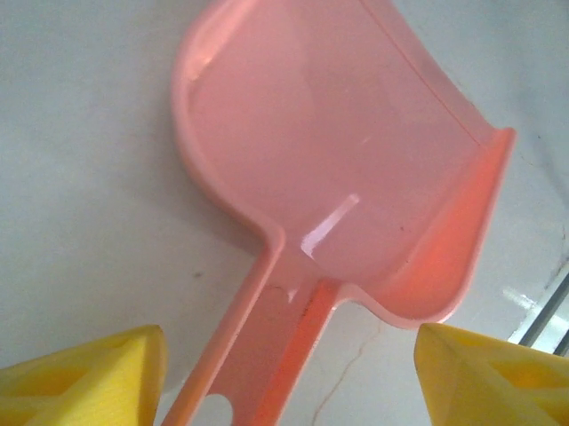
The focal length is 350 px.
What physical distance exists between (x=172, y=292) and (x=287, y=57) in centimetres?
9.9

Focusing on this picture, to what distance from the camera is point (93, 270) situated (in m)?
0.110

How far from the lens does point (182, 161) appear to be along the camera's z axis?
12.1 cm

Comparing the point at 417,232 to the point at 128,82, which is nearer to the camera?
the point at 128,82

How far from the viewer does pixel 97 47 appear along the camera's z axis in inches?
4.32

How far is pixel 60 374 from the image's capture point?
7.4 cm

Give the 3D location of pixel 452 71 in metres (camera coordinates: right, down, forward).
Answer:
(0.085, -0.071, 0.175)

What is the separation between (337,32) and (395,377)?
0.513ft

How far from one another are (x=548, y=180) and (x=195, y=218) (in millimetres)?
210

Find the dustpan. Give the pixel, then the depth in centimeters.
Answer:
[338, 151], 14.7 centimeters

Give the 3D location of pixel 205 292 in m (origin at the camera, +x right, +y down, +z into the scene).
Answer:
(-0.028, 0.029, 0.124)

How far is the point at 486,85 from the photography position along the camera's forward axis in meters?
0.186

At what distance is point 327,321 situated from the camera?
0.470 ft

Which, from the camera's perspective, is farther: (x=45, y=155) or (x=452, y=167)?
(x=452, y=167)

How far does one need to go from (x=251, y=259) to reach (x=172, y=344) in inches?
1.58

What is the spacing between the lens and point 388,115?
0.518 ft

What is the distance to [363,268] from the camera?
0.502 ft
